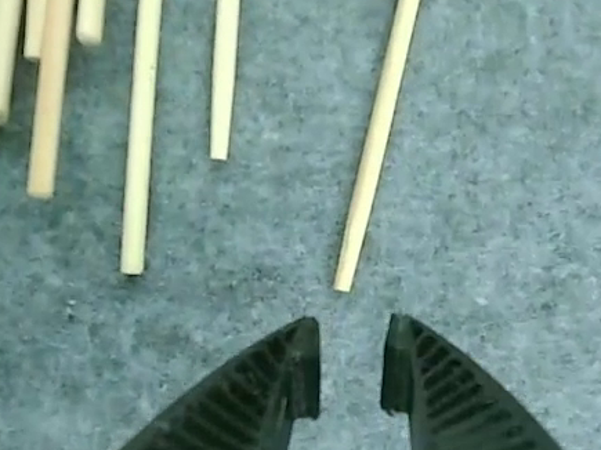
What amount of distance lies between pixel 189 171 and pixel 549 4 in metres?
0.12

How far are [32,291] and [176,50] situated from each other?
0.08 m

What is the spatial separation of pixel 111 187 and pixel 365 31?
0.280 feet

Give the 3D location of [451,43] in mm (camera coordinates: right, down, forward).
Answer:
(45, -54, 182)

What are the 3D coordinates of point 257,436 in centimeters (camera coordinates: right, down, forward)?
(-0.6, 3.2, 9.7)

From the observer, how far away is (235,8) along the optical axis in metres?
0.18

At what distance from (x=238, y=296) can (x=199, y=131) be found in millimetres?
48

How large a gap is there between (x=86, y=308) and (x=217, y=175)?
5.1 cm

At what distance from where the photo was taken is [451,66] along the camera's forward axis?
0.593 feet

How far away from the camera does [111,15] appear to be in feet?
0.61

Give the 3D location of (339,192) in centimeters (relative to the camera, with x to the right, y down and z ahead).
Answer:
(1.1, -0.9, 18.1)

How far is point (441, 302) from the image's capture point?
0.575 ft

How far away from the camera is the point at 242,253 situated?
0.18 meters

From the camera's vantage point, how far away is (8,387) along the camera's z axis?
7.01 inches

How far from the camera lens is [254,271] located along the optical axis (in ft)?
0.59

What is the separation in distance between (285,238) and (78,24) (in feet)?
0.27

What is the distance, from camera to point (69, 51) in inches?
7.34

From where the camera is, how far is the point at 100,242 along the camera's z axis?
7.16 inches
